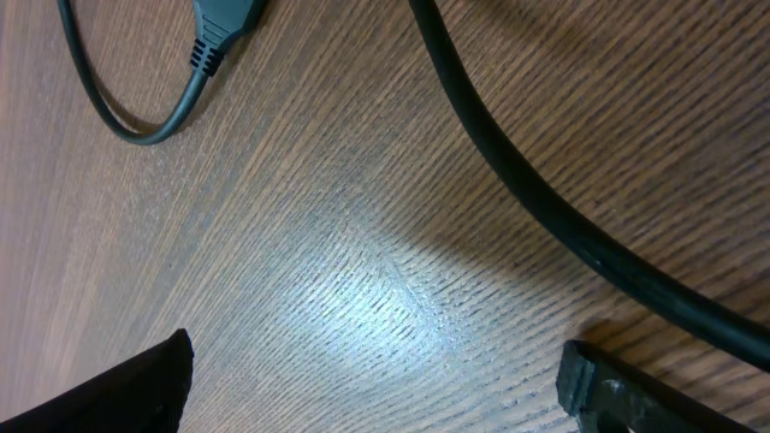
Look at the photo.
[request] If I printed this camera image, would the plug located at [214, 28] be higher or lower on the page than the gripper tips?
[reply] Higher.
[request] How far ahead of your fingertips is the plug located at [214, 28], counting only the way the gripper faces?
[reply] 7.4 cm.
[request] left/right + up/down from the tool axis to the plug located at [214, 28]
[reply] Left: 5.7 cm, up: 7.4 cm.
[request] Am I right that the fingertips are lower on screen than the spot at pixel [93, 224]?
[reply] Yes.
